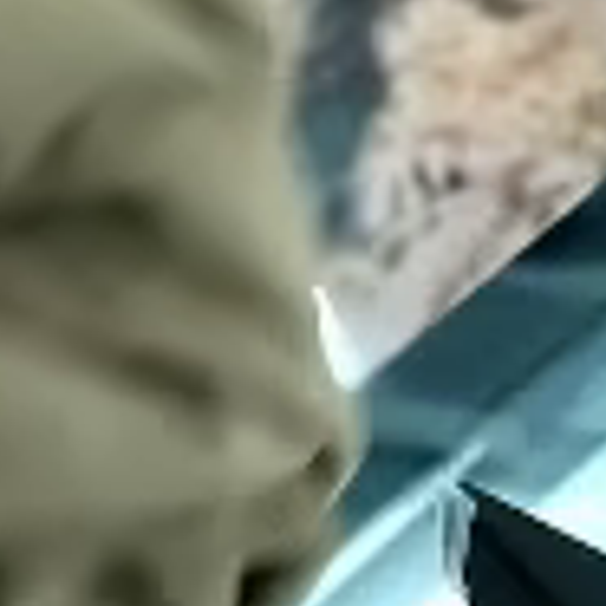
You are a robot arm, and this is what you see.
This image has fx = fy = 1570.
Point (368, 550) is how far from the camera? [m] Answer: About 0.453 m.
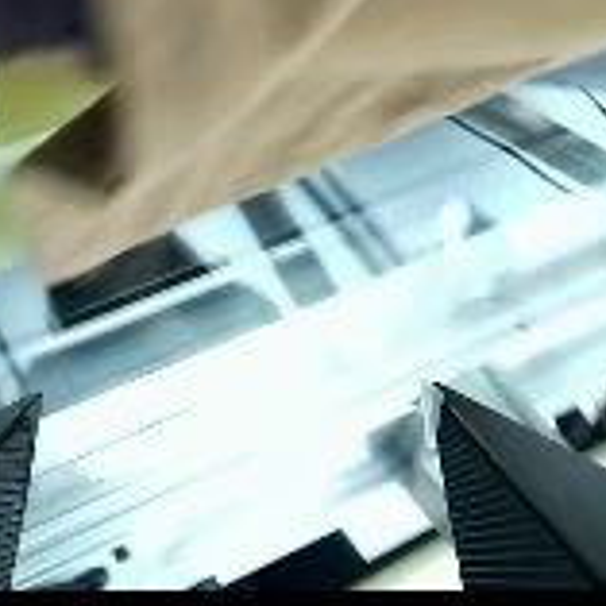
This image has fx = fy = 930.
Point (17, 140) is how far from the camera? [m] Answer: About 0.256 m.
